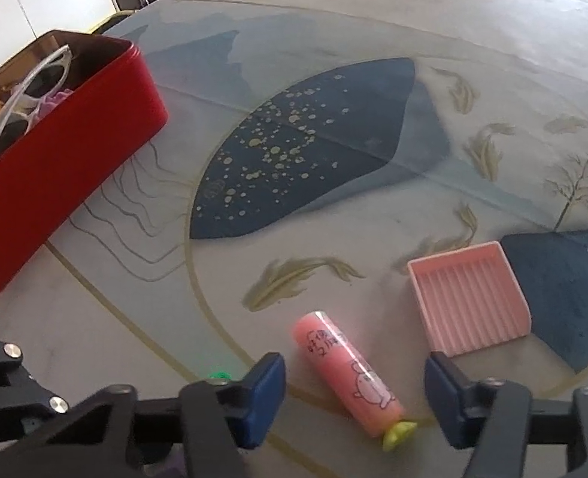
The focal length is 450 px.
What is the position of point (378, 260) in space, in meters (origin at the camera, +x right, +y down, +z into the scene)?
(0.038, 0.010, 0.196)

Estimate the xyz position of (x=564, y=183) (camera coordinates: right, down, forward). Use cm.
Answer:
(13.9, -3.1, 19.9)

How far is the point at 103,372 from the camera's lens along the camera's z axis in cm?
19.0

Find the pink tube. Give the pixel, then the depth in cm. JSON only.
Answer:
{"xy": [347, 372], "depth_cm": 15.2}

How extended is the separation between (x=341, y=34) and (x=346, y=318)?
244 millimetres

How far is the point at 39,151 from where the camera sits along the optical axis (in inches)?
8.97

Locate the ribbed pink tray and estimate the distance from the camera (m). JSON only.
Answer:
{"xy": [467, 298], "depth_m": 0.167}

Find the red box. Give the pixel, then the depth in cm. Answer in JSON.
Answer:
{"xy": [67, 175], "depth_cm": 25.0}

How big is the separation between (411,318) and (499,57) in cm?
21.4

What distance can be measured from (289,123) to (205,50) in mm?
147

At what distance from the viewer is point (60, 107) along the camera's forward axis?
22.8cm

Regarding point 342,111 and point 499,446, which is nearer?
point 499,446

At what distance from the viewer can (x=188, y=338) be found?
19.2 centimetres

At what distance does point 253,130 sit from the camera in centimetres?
27.1

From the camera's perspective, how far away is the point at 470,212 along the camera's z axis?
20.1cm

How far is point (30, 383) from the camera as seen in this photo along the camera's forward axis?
0.128 m

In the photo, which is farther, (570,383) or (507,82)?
(507,82)

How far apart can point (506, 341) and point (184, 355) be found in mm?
136

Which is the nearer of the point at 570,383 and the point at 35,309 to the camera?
the point at 570,383

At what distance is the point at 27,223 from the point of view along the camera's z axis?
0.239 meters
